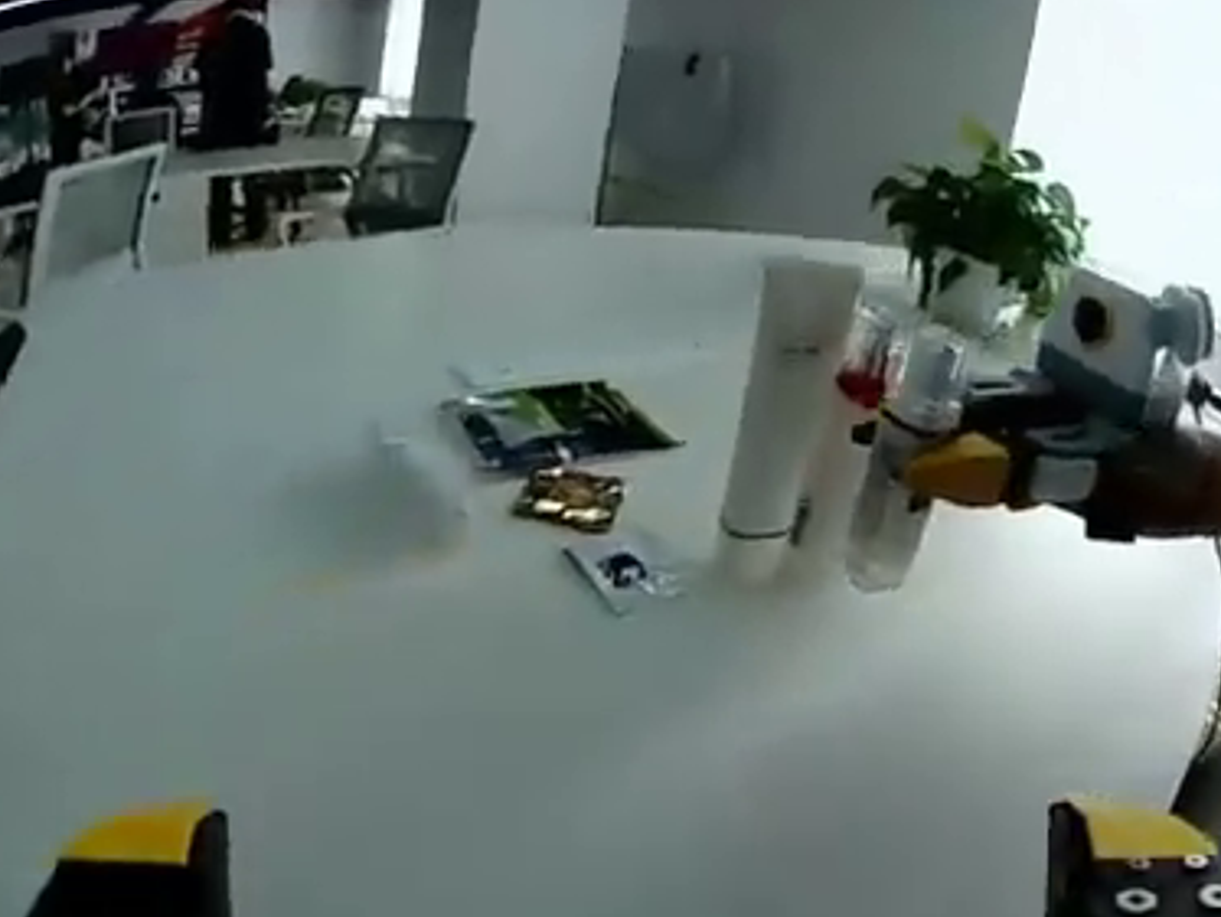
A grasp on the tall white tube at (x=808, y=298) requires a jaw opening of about 4.3 centimetres.
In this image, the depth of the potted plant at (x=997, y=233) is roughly 92.3 centimetres.
